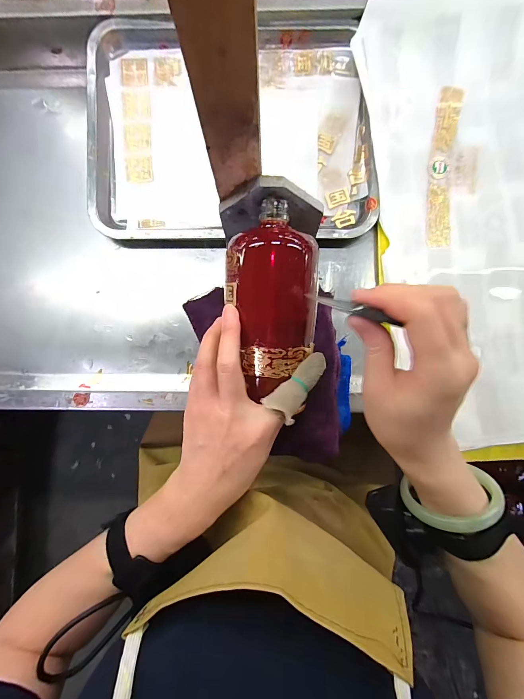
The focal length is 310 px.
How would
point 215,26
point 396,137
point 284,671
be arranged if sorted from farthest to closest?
point 396,137
point 284,671
point 215,26

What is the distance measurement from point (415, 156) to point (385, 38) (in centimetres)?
13.7

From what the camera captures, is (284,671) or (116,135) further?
(116,135)

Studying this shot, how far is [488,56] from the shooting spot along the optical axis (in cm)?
38.7

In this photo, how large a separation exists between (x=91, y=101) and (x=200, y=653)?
55.6 cm

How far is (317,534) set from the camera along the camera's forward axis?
0.242 metres

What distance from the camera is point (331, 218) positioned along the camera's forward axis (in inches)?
15.39

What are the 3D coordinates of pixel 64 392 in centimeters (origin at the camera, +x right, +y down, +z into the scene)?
(-24.1, 5.4, 37.4)

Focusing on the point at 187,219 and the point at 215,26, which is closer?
the point at 215,26

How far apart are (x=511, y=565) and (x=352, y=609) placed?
0.155m

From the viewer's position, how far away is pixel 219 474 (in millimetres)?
254

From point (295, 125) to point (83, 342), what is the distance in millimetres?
371

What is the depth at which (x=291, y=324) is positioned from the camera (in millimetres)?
276

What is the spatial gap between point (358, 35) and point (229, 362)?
1.370 feet

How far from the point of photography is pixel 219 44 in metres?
0.166

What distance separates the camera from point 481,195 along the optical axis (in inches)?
14.95

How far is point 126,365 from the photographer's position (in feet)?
1.245

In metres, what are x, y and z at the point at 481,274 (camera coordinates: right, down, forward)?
(0.253, -0.085, 0.366)

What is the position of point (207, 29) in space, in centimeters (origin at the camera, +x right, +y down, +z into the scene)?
(-2.7, -15.5, 15.9)

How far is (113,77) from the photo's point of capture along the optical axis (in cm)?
39.6

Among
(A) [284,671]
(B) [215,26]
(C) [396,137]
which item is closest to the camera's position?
(B) [215,26]

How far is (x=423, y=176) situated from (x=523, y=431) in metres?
0.319

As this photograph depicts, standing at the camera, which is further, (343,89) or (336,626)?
(343,89)
